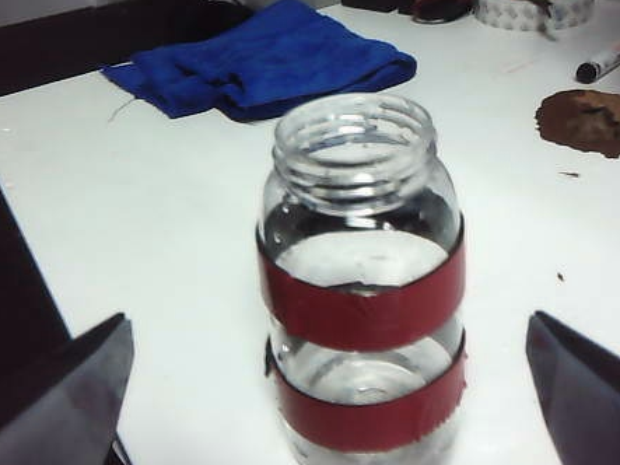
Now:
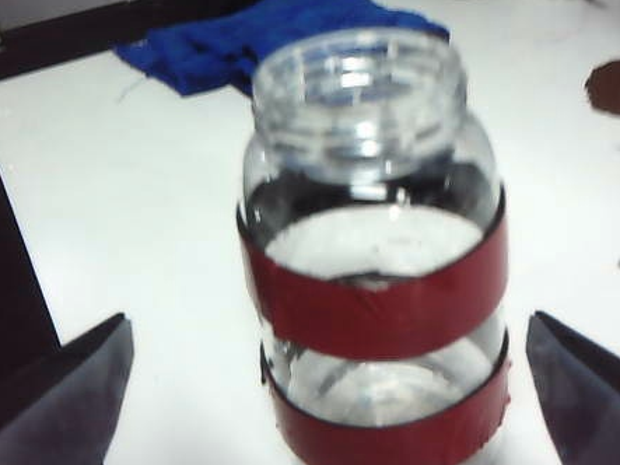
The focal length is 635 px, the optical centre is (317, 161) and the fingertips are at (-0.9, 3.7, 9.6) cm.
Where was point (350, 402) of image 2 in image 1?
[336, 389]
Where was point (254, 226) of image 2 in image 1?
[271, 244]
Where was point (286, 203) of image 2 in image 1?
[294, 227]
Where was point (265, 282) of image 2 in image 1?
[278, 289]
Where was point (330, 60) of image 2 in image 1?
[331, 116]
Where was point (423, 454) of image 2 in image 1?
[398, 428]
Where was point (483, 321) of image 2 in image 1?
[445, 322]
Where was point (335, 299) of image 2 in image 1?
[336, 303]
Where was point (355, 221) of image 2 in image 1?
[346, 242]
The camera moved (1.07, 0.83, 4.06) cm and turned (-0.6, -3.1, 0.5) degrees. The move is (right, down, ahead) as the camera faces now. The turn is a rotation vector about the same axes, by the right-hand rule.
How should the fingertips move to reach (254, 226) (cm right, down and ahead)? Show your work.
Same point in image 1: (271, 244)
Lens distortion: small
With the camera's turn undone = (271, 244) rotated by (0.6, 3.1, -0.5) degrees = (306, 237)
Shift in x = 306 − 254 = 52 px
Pixels from centre = 306 − 317 = -11 px
Depth = (focal length × move right − pixels from centre × move ahead) ÷ shift = (635 × 1.07 − (-11) × 4.06) ÷ 52 = (679.45 − (-44.66)) ÷ 52 = 724.11 ÷ 52 = 13.9 cm
Right of the camera = (x − centre x) × depth ÷ focal length = (254 − 317) × 13.9 ÷ 635 = -1.4 cm
Down from the camera = (y − centre y) × depth ÷ focal length = (226 − 161) × 13.9 ÷ 635 = 1.4 cm
From the fingertips = (right, down, depth) − fingertips = (-1.4, 1.4, 13.9) − (-0.9, 3.7, 9.6) = (-0.5, -2.3, 4.3) cm
Between the fingers? no
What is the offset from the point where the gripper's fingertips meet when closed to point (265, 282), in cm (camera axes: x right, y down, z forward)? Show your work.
Same point in image 1: (278, 289)
Lens distortion: small
With the camera's turn undone = (278, 289) rotated by (0.6, 3.1, -0.5) degrees = (314, 282)
Shift in x = 314 − 265 = 49 px
Pixels from centre = 314 − 317 = -3 px
Depth = (focal length × move right − pixels from centre × move ahead) ÷ shift = (635 × 1.07 − (-3) × 4.06) ÷ 49 = (679.45 − (-12.18)) ÷ 49 = 691.63 ÷ 49 = 14.1 cm
Right of the camera = (x − centre x) × depth ÷ focal length = (265 − 317) × 14.1 ÷ 635 = -1.2 cm
Down from the camera = (y − centre y) × depth ÷ focal length = (282 − 161) × 14.1 ÷ 635 = 2.7 cm
From the fingertips = (right, down, depth) − fingertips = (-1.2, 2.7, 14.1) − (-0.9, 3.7, 9.6) = (-0.3, -1.0, 4.5) cm
Between the fingers? no
